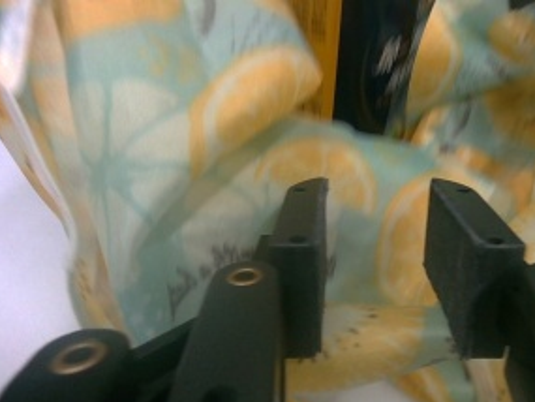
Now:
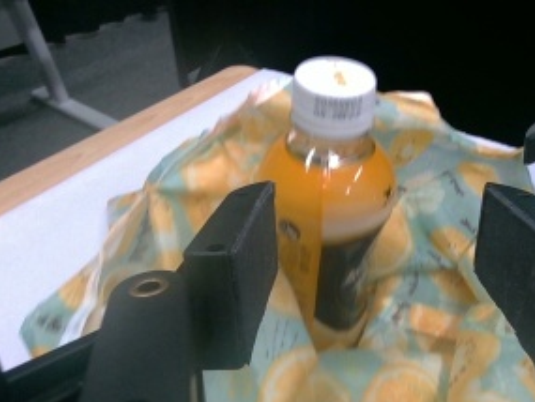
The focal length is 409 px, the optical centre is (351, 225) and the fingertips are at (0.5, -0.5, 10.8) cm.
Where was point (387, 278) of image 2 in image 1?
[429, 110]
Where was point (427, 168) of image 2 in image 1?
out of view
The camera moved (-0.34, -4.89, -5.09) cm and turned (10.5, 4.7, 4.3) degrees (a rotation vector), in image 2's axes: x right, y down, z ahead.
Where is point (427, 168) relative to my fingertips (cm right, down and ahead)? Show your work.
Match in image 1: out of view, so can't triangulate
Estimated depth: about 27.0 cm
Right of the camera = (x - centre x) * depth / focal length = (427 - 351) * 27.0 / 409 = 5.0 cm
Down from the camera = (y - centre y) * depth / focal length = (168 - 225) * 27.0 / 409 = -3.8 cm
From the fingertips = (right, down, depth) - fingertips = (5.0, -3.8, 27.0) - (0.5, -0.5, 10.8) = (4.5, -3.3, 16.2) cm
Is that point where the fingertips would close? no
